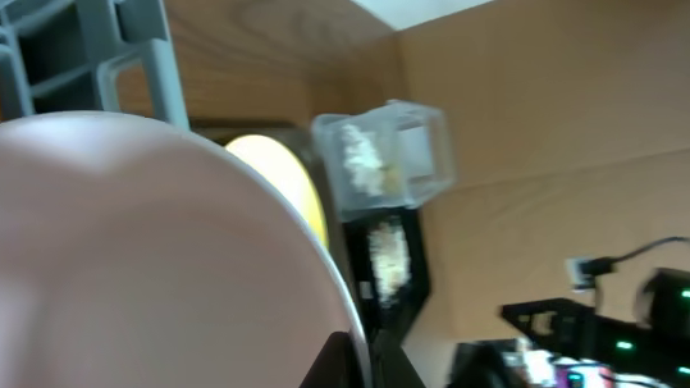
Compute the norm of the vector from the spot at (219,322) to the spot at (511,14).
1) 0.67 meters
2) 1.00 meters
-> 2
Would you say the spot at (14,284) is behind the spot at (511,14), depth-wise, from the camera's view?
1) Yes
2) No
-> 2
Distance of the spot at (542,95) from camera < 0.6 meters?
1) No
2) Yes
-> 1
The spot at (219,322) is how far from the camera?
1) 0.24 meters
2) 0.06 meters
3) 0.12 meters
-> 3
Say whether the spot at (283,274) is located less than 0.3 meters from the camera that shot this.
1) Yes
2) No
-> 1
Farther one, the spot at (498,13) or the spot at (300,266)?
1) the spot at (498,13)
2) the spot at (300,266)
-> 1
